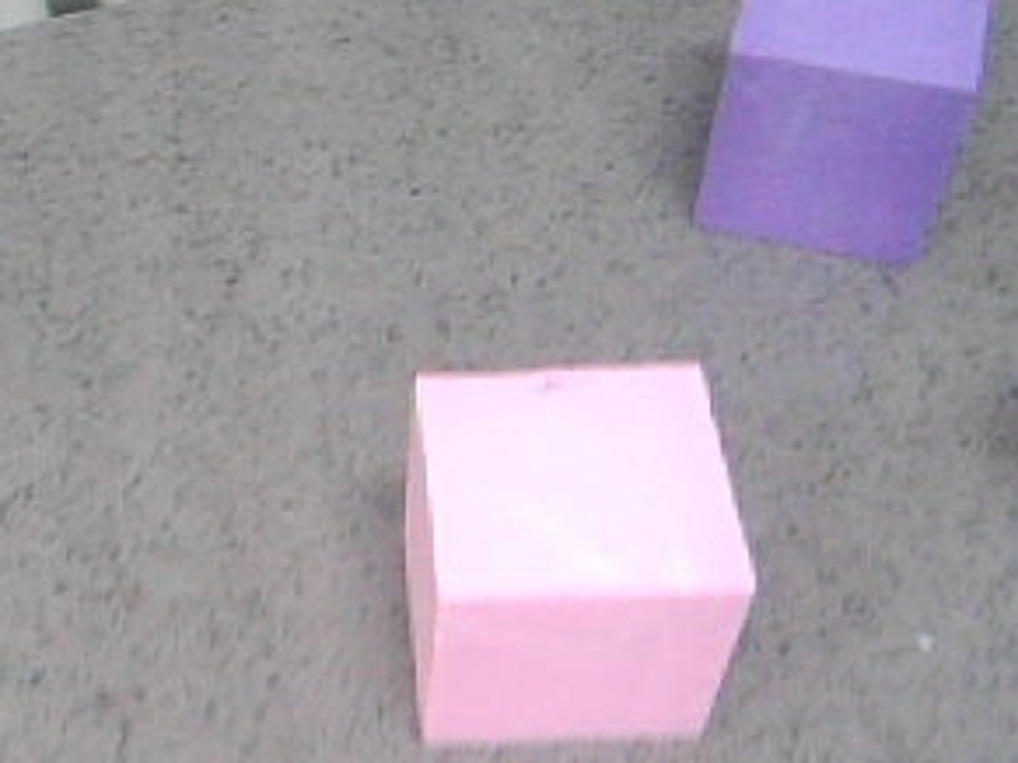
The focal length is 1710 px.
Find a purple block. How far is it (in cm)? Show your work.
Pixel: (862, 40)
Opposite edges: (730, 63), (974, 113)
Size in pixels = sqrt((974 - 730)^2 + (113 - 63)^2) = 249 px
True size ≈ 5.9 cm
Depth = focal length * true size / size in pixels = 1710 * 5.9 / 249 = 40.5 cm
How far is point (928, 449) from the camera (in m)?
0.426
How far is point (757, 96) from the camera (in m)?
0.433
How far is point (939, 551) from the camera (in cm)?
40.9
